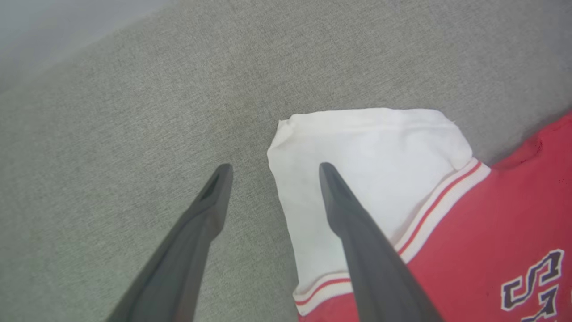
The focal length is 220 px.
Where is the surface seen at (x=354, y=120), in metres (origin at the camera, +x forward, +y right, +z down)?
(0.164, 0.051, -0.025)

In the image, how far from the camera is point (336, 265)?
0.152 m

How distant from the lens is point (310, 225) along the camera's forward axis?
0.514ft

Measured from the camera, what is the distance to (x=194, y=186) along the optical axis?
16.1 cm

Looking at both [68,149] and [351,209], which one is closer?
[351,209]

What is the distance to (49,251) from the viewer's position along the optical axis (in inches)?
6.09

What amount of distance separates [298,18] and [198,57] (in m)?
0.088

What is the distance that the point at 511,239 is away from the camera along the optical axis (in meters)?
0.166

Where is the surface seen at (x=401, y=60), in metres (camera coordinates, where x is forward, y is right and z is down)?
(0.175, 0.093, -0.076)

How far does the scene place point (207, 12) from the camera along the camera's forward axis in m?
0.182

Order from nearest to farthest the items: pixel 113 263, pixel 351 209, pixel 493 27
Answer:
pixel 351 209, pixel 113 263, pixel 493 27

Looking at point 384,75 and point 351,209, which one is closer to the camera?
point 351,209

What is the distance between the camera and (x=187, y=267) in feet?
0.214

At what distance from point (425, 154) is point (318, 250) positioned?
0.105 m

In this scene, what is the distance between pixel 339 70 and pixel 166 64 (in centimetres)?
14.0

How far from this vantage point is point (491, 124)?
17.2cm

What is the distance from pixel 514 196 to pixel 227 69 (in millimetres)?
248

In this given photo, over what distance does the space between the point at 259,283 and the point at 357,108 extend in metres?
0.150

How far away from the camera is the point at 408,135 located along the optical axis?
16.1 centimetres

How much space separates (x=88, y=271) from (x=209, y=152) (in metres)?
0.126

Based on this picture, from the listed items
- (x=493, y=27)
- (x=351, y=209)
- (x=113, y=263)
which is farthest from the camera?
(x=493, y=27)

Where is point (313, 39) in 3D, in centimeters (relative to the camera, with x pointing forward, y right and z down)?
(17.7, 2.2, -9.3)

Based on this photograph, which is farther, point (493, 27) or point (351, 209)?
point (493, 27)
